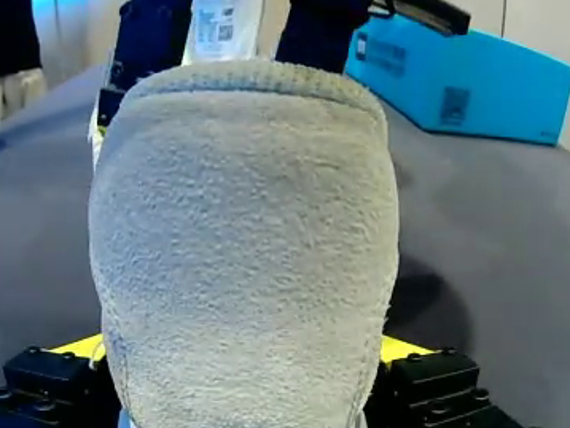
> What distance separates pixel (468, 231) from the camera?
Roughly 221 mm.
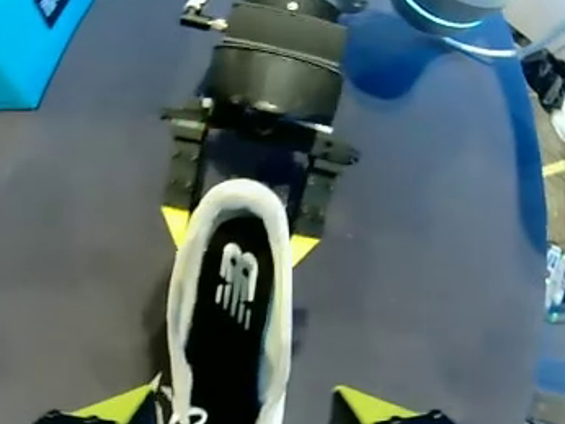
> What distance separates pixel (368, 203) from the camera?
Roughly 327 mm.
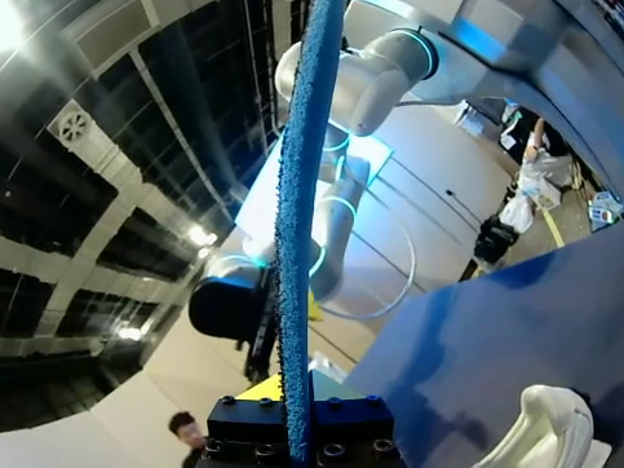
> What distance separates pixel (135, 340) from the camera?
Roughly 5816 mm.
